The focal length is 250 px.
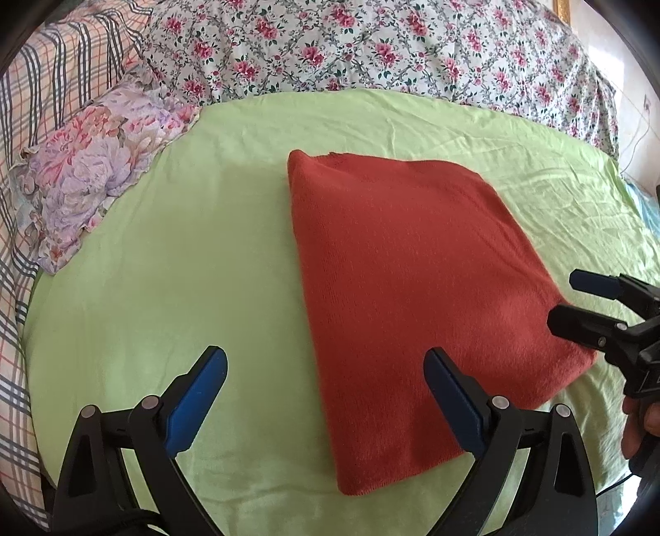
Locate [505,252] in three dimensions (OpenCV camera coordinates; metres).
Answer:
(0.167, -0.023, 0.192)

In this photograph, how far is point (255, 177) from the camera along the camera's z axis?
0.325 metres

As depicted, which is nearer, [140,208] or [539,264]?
[539,264]

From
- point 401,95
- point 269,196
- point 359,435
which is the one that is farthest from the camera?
point 401,95

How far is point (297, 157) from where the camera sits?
10.39 inches

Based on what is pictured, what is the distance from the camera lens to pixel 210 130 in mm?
402

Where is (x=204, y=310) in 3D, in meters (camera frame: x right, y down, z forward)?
(-0.113, 0.030, 0.217)

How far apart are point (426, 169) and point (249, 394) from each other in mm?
301

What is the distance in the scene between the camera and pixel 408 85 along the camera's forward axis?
40.8cm

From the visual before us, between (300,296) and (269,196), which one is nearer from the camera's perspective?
(300,296)

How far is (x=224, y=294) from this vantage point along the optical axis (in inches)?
8.87

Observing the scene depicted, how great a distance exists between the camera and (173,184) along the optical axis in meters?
0.338

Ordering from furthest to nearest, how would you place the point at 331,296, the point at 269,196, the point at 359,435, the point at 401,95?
the point at 401,95
the point at 269,196
the point at 331,296
the point at 359,435

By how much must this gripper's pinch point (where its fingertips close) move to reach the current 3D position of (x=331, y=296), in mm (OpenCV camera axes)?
(4, -22, 42)

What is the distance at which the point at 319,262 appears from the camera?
7.43 inches

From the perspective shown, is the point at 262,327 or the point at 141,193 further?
the point at 141,193

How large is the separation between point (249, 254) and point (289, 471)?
201mm

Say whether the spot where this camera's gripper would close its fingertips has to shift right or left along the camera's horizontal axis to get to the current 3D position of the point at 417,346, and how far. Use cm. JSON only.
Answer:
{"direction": "right", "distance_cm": 5.8}

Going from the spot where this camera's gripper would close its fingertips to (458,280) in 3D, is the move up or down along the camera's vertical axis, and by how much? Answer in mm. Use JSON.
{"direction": "up", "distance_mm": 33}

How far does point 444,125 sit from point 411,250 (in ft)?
1.174

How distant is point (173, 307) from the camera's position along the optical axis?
219 mm

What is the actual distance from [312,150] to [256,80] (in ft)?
0.921

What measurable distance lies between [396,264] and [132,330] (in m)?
0.262

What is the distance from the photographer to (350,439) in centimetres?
12.4

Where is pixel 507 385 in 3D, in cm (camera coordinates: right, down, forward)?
(12.6, 7.5, 13.2)

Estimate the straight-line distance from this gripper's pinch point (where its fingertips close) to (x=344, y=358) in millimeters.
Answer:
27

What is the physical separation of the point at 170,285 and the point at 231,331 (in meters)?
0.097
